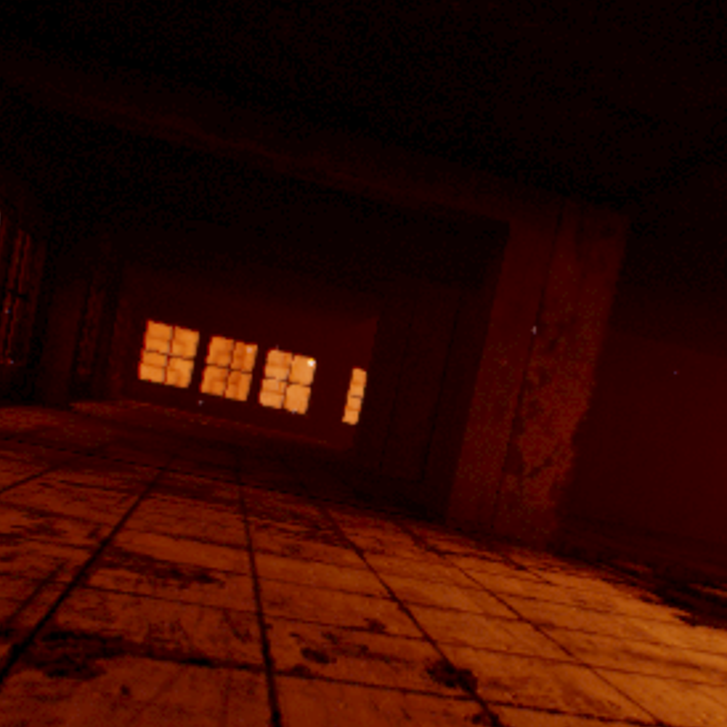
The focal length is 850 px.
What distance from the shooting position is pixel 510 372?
21.5 feet

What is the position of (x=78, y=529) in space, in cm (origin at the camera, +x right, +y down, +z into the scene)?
(-112, 67, 336)

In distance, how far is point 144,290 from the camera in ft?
66.1

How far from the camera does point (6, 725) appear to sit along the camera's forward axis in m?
1.45

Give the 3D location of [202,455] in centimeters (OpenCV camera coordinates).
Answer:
(-156, 95, 841)

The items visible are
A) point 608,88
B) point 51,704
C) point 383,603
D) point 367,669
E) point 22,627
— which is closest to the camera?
point 51,704

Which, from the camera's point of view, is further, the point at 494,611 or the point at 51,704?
the point at 494,611

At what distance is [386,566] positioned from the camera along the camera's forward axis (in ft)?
12.9

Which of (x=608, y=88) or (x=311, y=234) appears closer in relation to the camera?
(x=608, y=88)

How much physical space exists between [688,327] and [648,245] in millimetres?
3550

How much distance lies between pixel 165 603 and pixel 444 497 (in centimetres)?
431

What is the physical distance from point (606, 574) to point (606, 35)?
365 centimetres

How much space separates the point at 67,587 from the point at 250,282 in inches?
530

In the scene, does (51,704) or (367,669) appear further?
(367,669)

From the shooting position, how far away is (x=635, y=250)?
769 centimetres

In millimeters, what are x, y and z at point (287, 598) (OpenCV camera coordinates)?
(-257, 821, 2867)

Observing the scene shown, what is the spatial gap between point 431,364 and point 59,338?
15.5ft

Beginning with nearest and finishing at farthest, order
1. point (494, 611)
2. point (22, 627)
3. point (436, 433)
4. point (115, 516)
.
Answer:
1. point (22, 627)
2. point (494, 611)
3. point (115, 516)
4. point (436, 433)

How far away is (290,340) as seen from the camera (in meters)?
21.3

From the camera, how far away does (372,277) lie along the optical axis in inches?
453

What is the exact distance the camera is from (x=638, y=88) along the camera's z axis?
4.63 m

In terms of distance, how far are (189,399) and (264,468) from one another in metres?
12.9

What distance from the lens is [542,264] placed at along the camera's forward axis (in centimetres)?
663
